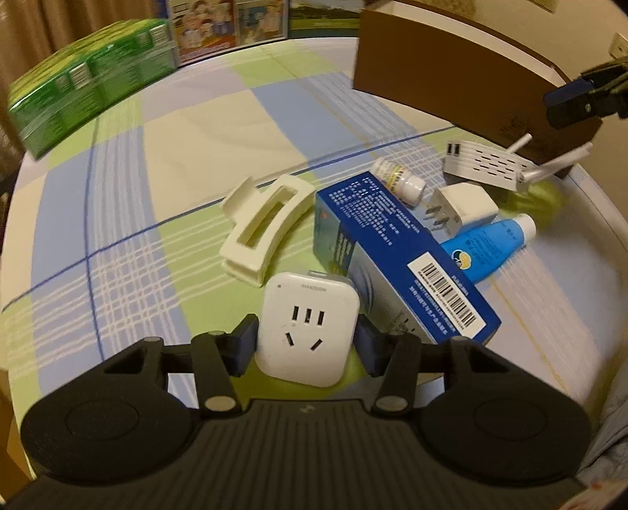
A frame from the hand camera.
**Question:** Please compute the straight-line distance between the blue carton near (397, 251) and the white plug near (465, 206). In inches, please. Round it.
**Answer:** approximately 5 inches

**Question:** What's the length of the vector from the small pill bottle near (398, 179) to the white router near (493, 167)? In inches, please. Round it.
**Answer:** approximately 3 inches

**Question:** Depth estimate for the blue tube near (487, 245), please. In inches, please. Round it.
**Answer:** approximately 8 inches

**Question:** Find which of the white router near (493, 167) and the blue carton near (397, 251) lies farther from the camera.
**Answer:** the white router

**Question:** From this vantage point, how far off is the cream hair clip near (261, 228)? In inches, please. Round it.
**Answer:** approximately 8 inches

